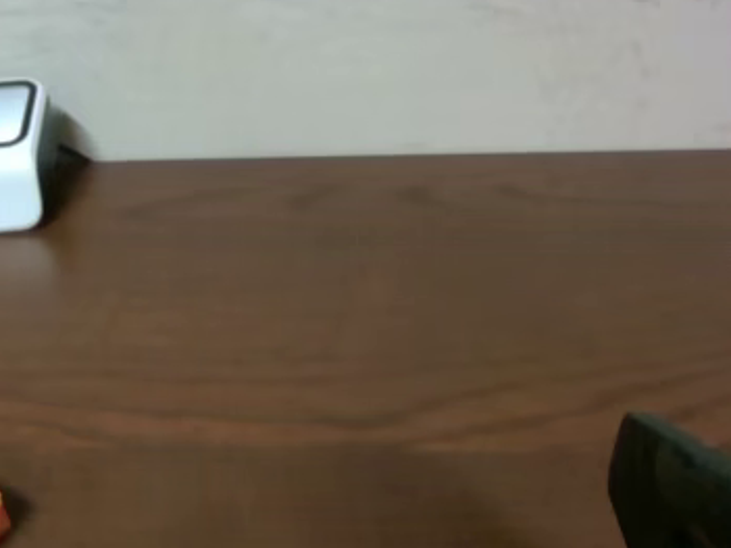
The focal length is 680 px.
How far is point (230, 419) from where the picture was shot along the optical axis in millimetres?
328

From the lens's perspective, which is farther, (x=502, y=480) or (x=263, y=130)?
(x=263, y=130)

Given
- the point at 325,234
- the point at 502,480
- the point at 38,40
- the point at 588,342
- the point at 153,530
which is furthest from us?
the point at 38,40

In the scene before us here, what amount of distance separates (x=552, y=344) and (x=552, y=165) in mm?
242

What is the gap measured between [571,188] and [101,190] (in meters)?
0.373

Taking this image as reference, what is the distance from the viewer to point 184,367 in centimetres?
35.7

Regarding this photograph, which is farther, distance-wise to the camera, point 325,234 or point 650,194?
point 650,194

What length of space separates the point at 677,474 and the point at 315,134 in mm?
527

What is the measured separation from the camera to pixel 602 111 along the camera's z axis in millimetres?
596

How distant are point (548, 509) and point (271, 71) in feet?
1.320

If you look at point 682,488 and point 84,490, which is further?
point 84,490

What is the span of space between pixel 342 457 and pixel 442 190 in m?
0.280

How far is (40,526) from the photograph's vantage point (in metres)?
0.270

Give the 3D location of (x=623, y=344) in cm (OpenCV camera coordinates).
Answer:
(13.5, 3.7, 39.0)

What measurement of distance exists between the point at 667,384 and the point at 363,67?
0.334 meters

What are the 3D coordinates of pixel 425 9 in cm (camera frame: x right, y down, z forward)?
(4.6, -21.0, 53.9)

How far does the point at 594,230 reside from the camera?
49.5 centimetres

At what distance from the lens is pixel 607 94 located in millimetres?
589

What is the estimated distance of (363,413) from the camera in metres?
0.336

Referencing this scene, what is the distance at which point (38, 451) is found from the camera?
0.302 metres

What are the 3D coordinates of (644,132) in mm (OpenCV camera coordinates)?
(231, -121, 608)

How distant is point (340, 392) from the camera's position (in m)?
0.348

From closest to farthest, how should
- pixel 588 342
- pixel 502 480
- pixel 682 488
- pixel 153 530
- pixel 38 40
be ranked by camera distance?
pixel 682 488, pixel 153 530, pixel 502 480, pixel 588 342, pixel 38 40
